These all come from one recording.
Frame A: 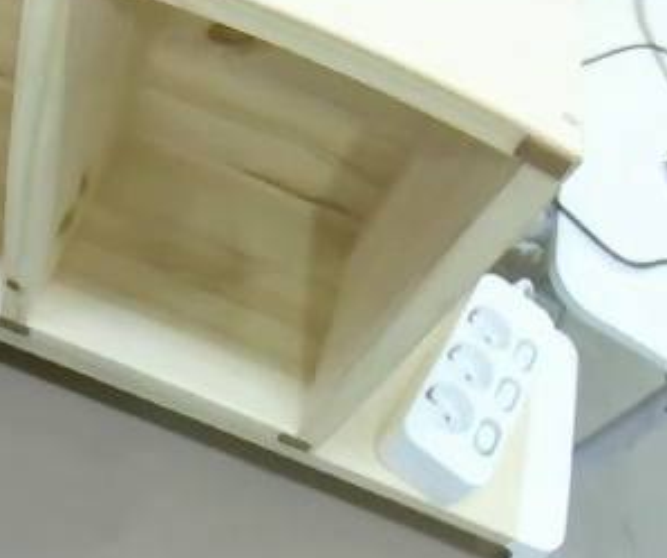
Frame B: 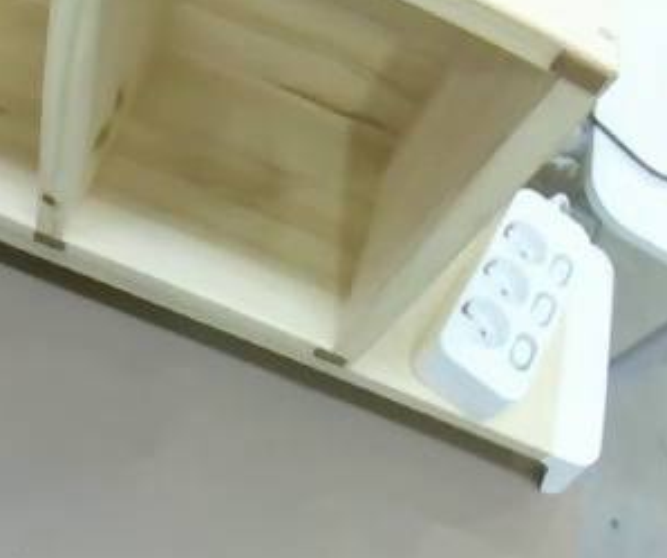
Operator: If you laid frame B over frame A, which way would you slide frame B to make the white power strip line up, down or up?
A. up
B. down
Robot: B
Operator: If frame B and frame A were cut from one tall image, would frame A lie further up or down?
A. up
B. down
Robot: A
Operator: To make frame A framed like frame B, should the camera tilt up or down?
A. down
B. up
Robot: A
